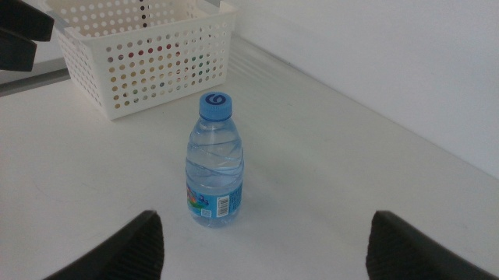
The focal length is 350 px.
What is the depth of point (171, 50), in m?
0.56
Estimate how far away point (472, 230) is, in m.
0.45
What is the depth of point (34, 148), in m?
0.50
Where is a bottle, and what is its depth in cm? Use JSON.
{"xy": [214, 159], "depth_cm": 35.0}
